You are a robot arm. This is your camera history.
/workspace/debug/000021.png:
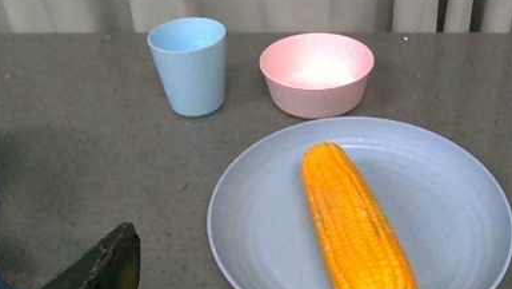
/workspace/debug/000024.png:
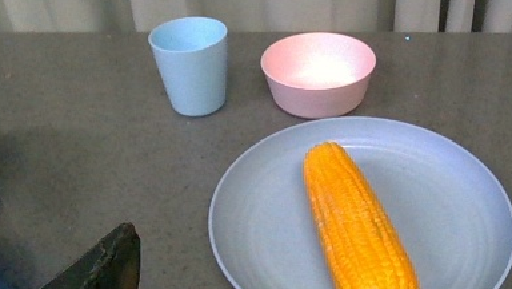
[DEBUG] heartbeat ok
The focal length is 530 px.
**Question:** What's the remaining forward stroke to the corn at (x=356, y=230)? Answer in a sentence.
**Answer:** To be level with the corn at (x=356, y=230), the gripper must still advance 0.196 m.

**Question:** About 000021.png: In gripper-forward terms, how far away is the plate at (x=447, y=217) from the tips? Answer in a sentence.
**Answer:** The plate at (x=447, y=217) lies ahead of the gripper tips, along the gripper axis, by 0.250 m.

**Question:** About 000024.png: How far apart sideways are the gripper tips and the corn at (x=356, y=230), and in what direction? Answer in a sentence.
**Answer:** The side-to-side move that centers the gripper on the corn at (x=356, y=230) is 0.020 m to the right.

